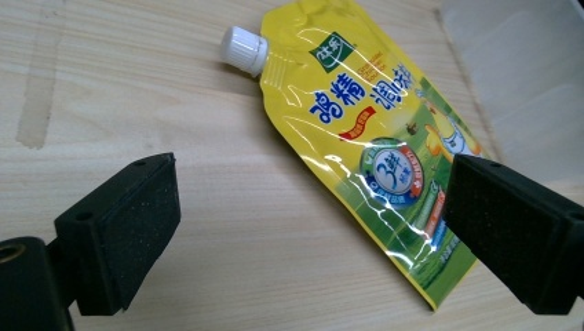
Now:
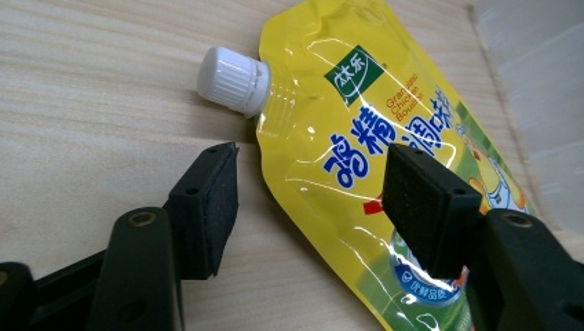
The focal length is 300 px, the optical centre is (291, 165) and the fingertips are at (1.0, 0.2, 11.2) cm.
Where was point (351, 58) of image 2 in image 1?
[329, 41]
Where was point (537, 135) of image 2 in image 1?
[494, 106]
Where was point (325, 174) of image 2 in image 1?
[310, 115]
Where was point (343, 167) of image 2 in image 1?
[324, 112]
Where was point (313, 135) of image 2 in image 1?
[301, 89]
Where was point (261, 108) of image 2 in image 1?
[262, 67]
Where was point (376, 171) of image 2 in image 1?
[349, 116]
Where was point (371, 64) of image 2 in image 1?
[344, 44]
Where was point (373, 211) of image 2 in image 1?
[346, 139]
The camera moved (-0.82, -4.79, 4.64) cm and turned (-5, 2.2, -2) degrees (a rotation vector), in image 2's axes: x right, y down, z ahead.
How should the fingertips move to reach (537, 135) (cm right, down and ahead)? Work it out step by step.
Same point in image 1: (494, 106)
Lens distortion: small
Without the rotation = (494, 106) rotated by (5, -2.2, 2) degrees = (484, 87)
Disparity in x = 484 - 537 = -53 px
Pixels from centre = 484 - 291 = 193 px
Depth = (focal length * move right - pixels from centre * move ahead) / disparity = (300 * (-0.82) - 193 * 4.64) / (-53) = (-246 - 895.52) / (-53) = -1141.52 / (-53) = 21.5 cm
Right of the camera ~ 17.9 cm
Down from the camera ~ -2.2 cm
Offset = (right, down, depth) - fingertips = (17.9, -2.2, 21.5) - (1.0, 0.2, 11.2) = (16.9, -2.4, 10.3) cm
If I closed now, would that point be between the fingertips? no
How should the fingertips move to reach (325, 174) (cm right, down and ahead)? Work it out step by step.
Same point in image 1: (310, 115)
Lens distortion: small
Without the rotation = (310, 115) rotated by (5, -2.2, 2) degrees = (301, 88)
Disparity in y = 88 - 174 = -86 px
Pixels from centre = 88 - 165 = -77 px
Depth = (focal length * move down - pixels from centre * move ahead) / disparity = (300 * (-4.79) - (-77) * 4.64) / (-86) = (-1437 - (-357.28)) / (-86) = -1079.72 / (-86) = 12.6 cm
Right of the camera = (x - centre x) * depth / focal length = (325 - 291) * 12.6 / 300 = 1.4 cm
Down from the camera = (y - centre y) * depth / focal length = (174 - 165) * 12.6 / 300 = 0.4 cm
Offset = (right, down, depth) - fingertips = (1.4, 0.4, 12.6) - (1.0, 0.2, 11.2) = (0.4, 0.2, 1.4) cm
If I closed now, would that point be between the fingertips? maybe
